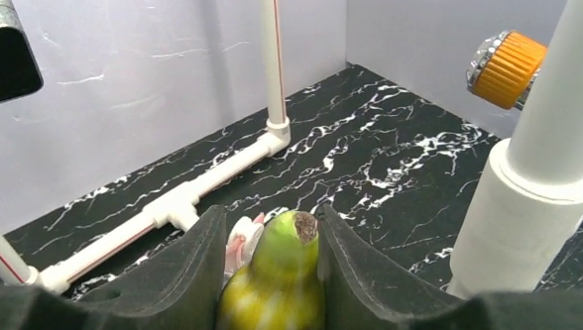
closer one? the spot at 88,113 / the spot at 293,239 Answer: The closer one is the spot at 293,239.
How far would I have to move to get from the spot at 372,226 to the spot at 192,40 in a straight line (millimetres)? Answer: About 368 millimeters, straight-line.
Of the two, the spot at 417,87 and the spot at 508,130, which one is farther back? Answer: It's the spot at 417,87.
